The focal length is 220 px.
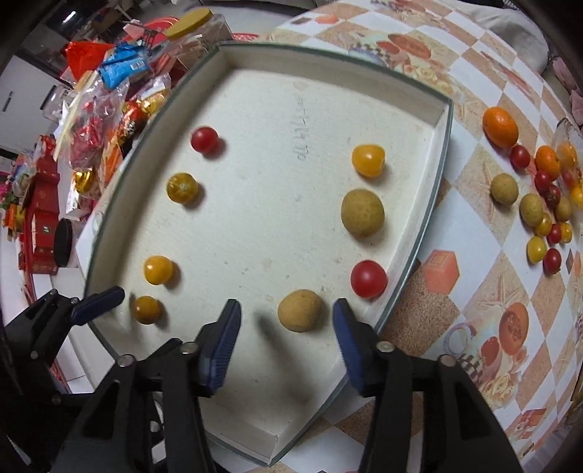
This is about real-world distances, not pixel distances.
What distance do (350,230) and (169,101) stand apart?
180 millimetres

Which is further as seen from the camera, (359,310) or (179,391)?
(359,310)

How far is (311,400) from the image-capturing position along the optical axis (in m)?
0.13

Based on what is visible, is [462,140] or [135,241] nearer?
[462,140]

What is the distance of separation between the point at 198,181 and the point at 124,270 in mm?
112

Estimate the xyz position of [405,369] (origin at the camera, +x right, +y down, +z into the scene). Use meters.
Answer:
(0.041, 0.042, 0.061)

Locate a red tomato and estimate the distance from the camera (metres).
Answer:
(368, 278), 0.116 metres

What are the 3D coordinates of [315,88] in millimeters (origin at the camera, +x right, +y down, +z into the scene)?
(24, -133, 150)

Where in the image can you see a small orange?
(500, 126)

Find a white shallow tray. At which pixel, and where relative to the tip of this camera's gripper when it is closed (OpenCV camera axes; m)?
(255, 66), offset (-0.030, -0.210, 0.030)

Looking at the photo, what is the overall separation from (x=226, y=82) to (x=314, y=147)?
12.1 centimetres

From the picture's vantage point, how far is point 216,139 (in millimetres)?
150

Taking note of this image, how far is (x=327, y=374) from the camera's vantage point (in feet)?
0.43

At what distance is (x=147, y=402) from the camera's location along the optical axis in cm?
5.9

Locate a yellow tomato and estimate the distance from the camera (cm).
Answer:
(368,160), 12.2 cm

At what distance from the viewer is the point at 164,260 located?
0.478 ft

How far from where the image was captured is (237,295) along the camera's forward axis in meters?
0.15

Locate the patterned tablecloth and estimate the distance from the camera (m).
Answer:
(456, 309), 0.120 m

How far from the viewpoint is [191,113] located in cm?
16.9

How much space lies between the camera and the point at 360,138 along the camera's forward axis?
0.14m

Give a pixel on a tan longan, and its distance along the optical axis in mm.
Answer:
(362, 212), 113 mm

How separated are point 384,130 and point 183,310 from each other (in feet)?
0.66
